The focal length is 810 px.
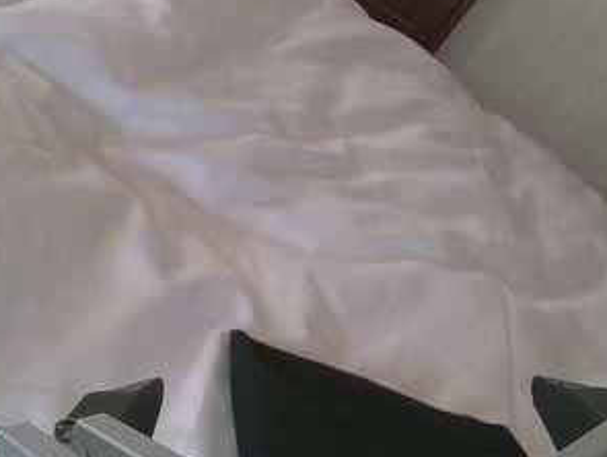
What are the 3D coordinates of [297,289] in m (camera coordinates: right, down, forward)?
(-0.004, 0.040, 0.541)

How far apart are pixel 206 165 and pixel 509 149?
866 millimetres

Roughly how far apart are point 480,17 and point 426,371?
3119 mm

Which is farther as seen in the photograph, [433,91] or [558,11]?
[558,11]

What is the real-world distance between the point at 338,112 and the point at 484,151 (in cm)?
36.5

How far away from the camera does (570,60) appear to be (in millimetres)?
3451

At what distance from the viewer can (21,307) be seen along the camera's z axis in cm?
35.0

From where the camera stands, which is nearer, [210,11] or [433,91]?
[210,11]

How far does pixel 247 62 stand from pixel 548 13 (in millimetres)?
2861

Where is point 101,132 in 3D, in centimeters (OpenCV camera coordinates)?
(-13.8, -6.6, 55.7)

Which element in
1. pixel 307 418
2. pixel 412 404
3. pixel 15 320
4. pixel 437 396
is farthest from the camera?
pixel 437 396

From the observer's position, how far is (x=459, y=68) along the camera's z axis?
11.534 feet

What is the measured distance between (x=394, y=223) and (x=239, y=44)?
0.287 metres

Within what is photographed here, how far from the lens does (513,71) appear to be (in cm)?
349.7

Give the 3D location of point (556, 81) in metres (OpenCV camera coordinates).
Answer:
(1.100, -0.640, 3.492)

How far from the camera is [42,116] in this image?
0.493 metres

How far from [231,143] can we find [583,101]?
10.389ft

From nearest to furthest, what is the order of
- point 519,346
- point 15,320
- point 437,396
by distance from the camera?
point 15,320, point 437,396, point 519,346

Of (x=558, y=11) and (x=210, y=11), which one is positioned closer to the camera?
(x=210, y=11)

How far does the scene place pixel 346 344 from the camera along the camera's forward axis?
0.521 m

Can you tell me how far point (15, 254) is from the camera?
0.367 meters

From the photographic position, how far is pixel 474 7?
3418 millimetres

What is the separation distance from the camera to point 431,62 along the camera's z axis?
144.1cm
